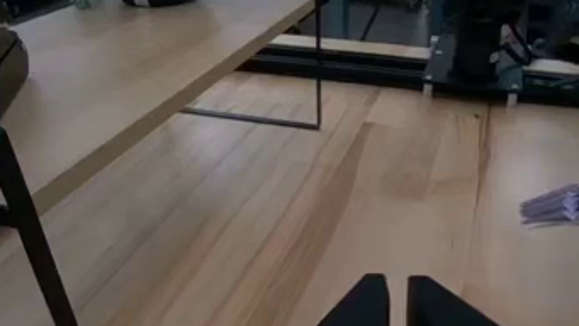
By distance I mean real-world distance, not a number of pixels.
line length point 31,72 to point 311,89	16.6 inches
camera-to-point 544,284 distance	15.7 inches
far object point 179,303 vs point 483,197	Point 483,197
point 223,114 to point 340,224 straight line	10.8 inches
